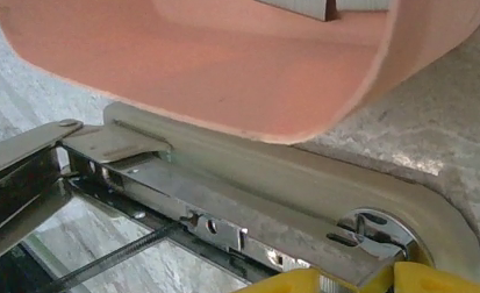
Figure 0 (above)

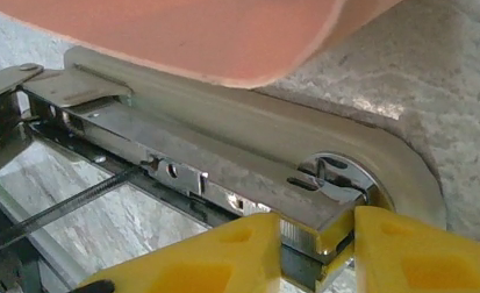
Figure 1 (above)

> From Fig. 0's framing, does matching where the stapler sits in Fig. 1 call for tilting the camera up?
no
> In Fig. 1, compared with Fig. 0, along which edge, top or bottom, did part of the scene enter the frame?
bottom
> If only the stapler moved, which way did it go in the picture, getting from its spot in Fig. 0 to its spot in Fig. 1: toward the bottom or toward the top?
toward the top
